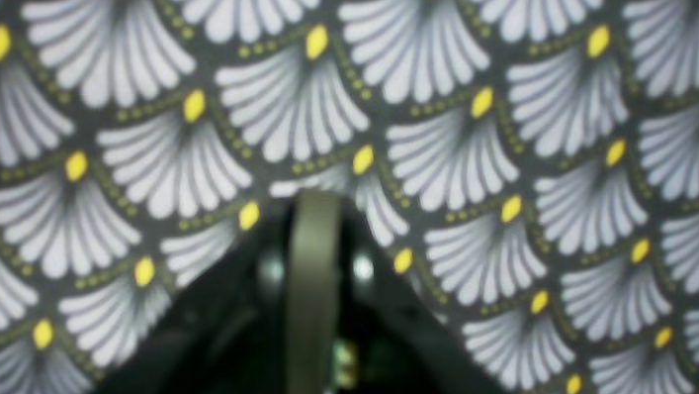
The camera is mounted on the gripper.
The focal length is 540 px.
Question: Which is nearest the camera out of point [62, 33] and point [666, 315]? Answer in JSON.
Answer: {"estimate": "point [62, 33]"}

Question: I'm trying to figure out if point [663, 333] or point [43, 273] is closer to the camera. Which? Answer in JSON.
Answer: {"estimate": "point [43, 273]"}

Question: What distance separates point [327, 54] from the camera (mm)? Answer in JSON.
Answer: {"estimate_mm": 120}

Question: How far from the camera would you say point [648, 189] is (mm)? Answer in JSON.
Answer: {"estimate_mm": 140}

